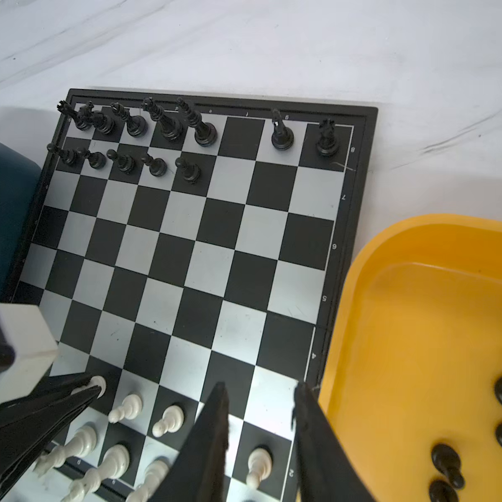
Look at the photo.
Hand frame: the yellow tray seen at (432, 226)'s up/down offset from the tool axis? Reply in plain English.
The vertical component of the yellow tray seen at (432, 226)'s offset from the gripper axis, in the wrist image, is 25mm up.
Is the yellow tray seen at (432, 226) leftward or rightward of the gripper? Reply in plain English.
Measured against the claw, the yellow tray seen at (432, 226) lies right.
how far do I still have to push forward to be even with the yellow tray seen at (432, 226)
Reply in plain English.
Along the gripper's pointing direction, the yellow tray seen at (432, 226) lies ahead of the fingertips by 75mm.
